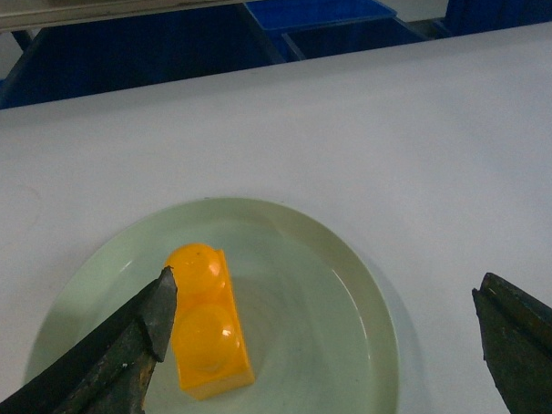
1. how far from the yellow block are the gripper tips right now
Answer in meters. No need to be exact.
0.07 m
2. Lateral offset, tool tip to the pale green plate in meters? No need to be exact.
0.03 m to the right
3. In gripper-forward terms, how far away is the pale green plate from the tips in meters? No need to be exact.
0.08 m
